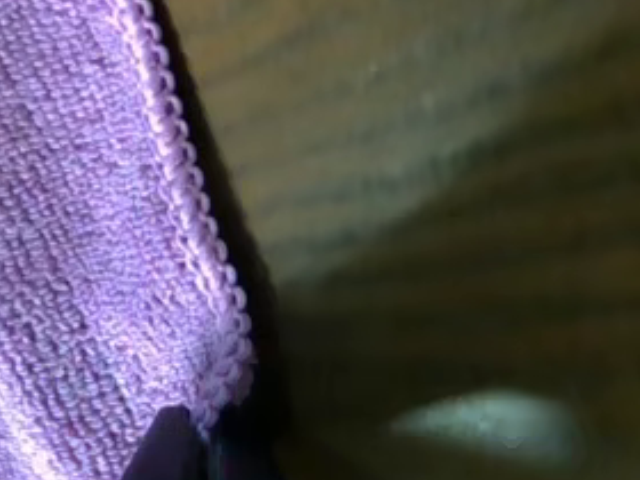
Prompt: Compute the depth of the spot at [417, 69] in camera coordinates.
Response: Its depth is about 6.3 centimeters.

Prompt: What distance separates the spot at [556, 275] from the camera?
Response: Roughly 6.5 centimeters from the viewpoint.

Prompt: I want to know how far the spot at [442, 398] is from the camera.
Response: 7.8 centimeters from the camera.

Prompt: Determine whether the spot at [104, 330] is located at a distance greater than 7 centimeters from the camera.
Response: Yes.

